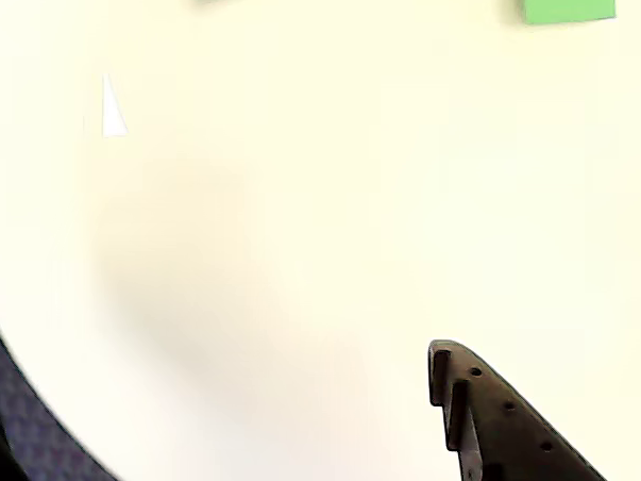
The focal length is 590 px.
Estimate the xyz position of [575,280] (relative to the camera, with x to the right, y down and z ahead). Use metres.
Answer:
(0.078, 0.012, 0.165)

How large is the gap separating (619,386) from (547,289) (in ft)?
0.149

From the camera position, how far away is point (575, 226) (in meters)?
0.160

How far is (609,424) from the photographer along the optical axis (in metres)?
0.172

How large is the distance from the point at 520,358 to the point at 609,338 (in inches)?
1.22

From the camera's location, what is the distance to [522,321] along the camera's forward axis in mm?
173

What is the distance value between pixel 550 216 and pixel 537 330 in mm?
37

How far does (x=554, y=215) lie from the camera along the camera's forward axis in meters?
0.162

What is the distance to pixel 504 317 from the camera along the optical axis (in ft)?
0.573

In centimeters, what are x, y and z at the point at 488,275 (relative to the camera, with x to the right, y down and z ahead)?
(5.1, 1.1, 17.3)

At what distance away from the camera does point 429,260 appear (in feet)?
0.581

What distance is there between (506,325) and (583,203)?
0.149 feet

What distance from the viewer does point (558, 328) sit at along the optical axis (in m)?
0.170

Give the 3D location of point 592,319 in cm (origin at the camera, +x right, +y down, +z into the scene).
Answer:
(8.5, 2.5, 16.6)

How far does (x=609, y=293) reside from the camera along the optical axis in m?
0.162

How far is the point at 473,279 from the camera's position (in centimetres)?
17.4
